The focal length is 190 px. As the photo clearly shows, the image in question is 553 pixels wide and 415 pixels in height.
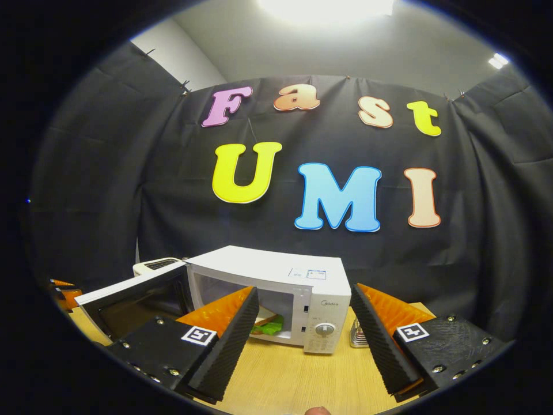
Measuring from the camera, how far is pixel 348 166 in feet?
2.303

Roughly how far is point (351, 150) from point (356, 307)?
739 millimetres

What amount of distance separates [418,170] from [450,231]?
0.346 meters

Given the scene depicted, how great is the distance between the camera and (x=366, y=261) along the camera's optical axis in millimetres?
635

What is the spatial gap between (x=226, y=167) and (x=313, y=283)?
0.692m

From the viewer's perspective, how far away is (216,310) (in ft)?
0.340

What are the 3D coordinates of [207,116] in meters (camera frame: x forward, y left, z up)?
(0.884, 0.411, 0.581)

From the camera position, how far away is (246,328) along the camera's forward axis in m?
0.102

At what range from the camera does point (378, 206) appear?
65.3 centimetres

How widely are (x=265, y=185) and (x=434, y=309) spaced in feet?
3.330

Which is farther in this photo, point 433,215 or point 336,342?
point 433,215

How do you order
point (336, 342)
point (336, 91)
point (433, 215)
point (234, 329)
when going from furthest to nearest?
point (336, 91), point (433, 215), point (336, 342), point (234, 329)

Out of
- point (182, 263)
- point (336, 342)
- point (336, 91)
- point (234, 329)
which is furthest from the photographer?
point (336, 91)

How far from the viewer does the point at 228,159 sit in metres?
0.830

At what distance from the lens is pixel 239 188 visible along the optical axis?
0.798m

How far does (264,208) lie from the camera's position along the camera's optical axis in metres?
0.766

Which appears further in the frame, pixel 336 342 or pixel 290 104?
pixel 290 104

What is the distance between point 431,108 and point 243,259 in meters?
1.253

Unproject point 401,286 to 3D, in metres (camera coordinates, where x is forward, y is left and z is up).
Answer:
(0.567, -0.500, -0.372)

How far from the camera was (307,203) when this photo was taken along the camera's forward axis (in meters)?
0.723

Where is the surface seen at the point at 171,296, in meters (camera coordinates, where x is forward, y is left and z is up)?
(0.336, 0.255, -0.229)

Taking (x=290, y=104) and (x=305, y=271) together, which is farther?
(x=290, y=104)

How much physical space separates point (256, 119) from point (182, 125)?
0.465 meters
